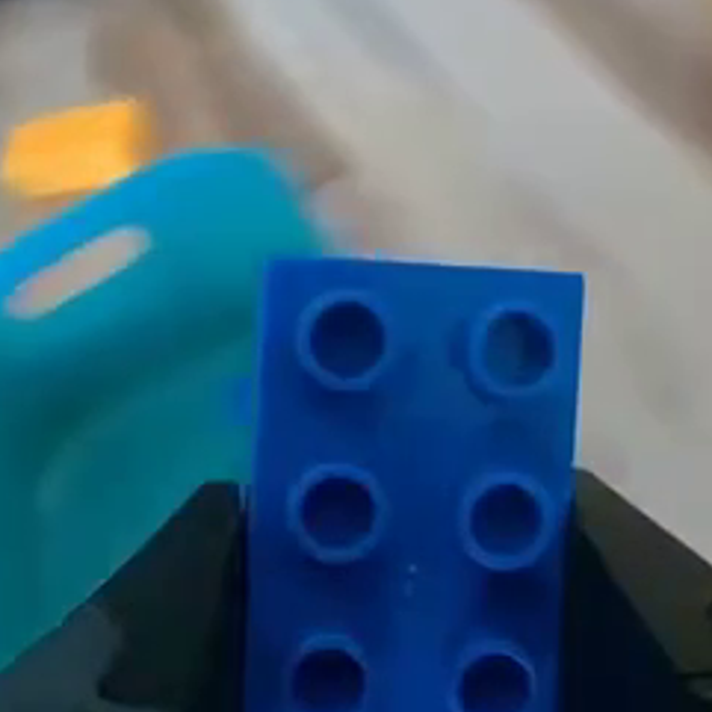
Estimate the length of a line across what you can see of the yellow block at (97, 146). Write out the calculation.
Real size: about 7.1 cm
Edge pixels: (1, 165), (152, 136)
Size in the image = sqrt((152 - 1)^2 + (165 - 136)^2) = 154 px
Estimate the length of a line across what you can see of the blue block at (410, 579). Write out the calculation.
Real size: about 2.8 cm
Edge pixels: (250, 569), (563, 590)
Size in the image = sqrt((563 - 250)^2 + (590 - 569)^2) = 314 px
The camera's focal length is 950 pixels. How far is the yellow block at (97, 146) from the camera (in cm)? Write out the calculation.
Depth = focal length * real size / size in the image = 950 * 7.1 / 154 = 43.8 cm
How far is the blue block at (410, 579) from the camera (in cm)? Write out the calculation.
Depth = focal length * real size / size in the image = 950 * 2.8 / 314 = 8.5 cm
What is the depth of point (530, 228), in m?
0.319
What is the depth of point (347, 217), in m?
0.354
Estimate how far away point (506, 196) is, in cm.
33.0
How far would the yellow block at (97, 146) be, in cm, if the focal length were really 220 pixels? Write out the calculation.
Depth = focal length * real size / size in the image = 220 * 7.1 / 154 = 10.1 cm
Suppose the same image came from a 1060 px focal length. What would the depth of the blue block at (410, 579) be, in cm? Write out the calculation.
Depth = focal length * real size / size in the image = 1060 * 2.8 / 314 = 9.5 cm
